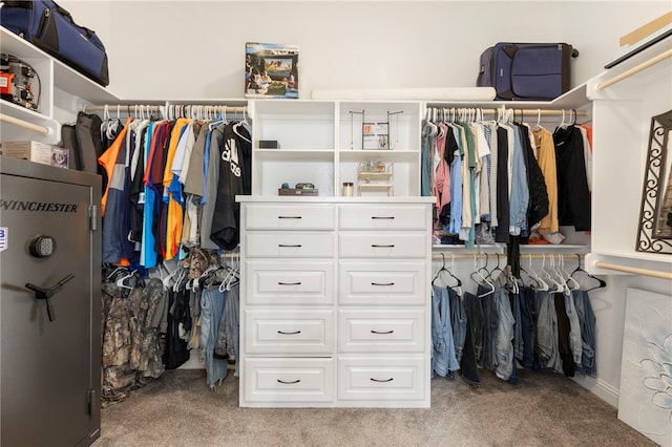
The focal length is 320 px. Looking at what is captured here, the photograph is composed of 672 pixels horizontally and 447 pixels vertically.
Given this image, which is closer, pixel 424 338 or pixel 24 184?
pixel 24 184

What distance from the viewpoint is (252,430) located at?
5.78 ft

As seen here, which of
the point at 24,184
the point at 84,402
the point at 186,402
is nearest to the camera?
the point at 24,184

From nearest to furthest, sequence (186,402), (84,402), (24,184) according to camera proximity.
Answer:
1. (24,184)
2. (84,402)
3. (186,402)

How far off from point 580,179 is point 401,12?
1832 mm

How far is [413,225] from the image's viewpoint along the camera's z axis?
195 centimetres

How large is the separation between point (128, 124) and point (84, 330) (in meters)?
1.41

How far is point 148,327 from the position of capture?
2.16 meters

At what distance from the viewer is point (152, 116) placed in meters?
2.39

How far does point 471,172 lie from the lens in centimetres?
216

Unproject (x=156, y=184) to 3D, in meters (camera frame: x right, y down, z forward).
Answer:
(-1.14, -0.25, 2.06)

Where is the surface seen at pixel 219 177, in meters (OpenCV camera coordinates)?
(-0.75, -0.29, 2.08)

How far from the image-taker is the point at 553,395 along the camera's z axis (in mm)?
2143

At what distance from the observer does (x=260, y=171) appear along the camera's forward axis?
8.14ft

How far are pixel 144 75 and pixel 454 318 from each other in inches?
118

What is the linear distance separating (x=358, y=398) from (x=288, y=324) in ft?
2.00

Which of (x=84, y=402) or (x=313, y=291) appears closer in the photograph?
(x=84, y=402)

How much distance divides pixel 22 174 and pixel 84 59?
1.27 meters

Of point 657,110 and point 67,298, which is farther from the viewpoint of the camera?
point 657,110

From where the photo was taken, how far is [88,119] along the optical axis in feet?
6.91

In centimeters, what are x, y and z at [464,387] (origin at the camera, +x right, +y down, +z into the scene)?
(88, 113, 223)

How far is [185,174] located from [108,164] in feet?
1.65

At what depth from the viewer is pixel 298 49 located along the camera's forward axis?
234 centimetres
